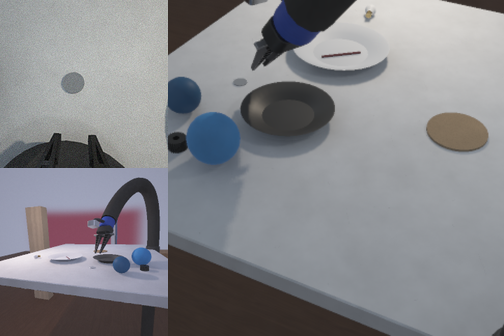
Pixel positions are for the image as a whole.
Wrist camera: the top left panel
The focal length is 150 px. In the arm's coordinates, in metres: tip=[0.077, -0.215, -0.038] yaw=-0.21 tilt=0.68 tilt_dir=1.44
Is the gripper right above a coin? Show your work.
Coin: pixel (73, 82)
Going straight down, the gripper lands at: (78, 129)
Gap right in the picture ≈ -0.006 m
Gap up in the picture ≈ 0.047 m
Picture right, in the arm's axes = (cos(yaw), sin(yaw)) = (cos(-0.21), sin(-0.21)) = (0.978, -0.208)
Picture up, in the arm's axes = (-sin(yaw), cos(yaw)) = (0.208, 0.978)
Move = gap right * picture right + gap up * picture up = -0.006 * (0.978, -0.208) + 0.047 * (0.208, 0.978) = (0.004, 0.047) m
Target = tip + move = (0.077, -0.215) + (0.004, 0.047) = (0.081, -0.168) m
Distance to move = sqrt(0.004^2 + 0.047^2) = 0.047 m
Lined up (within 0.02 m)? 0.047 >= 0.02, so no
